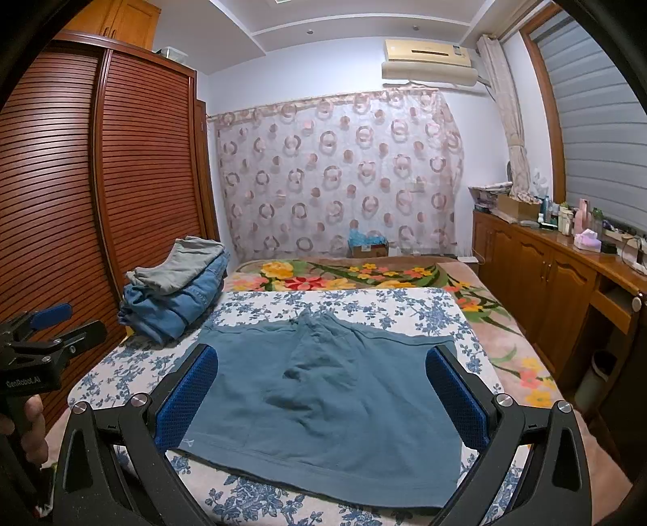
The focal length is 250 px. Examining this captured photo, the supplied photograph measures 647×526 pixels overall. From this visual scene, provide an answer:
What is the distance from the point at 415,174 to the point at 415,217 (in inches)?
13.90

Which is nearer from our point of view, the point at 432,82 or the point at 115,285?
the point at 115,285

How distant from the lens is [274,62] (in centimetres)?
172.6

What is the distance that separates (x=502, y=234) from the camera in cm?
133.4

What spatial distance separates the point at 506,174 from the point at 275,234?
6.871 ft

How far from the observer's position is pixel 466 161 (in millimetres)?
1665

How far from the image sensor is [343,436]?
0.570 ft

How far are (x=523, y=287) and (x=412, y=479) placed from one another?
4.747 ft

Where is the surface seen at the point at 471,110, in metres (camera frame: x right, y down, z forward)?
(1.276, -1.404, 1.500)

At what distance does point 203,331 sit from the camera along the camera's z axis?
1.204ft

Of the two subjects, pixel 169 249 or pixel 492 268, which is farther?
pixel 492 268

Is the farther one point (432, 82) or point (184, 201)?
point (432, 82)

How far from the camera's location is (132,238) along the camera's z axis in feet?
2.89

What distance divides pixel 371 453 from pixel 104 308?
40.35 inches

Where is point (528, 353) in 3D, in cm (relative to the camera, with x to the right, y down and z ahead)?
(57.6, 19.7, 50.9)

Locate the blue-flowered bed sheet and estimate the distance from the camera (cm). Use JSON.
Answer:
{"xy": [396, 312], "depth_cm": 35.8}

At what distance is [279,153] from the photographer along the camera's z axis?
1986 mm

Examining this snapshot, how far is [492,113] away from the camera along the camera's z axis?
1444 millimetres
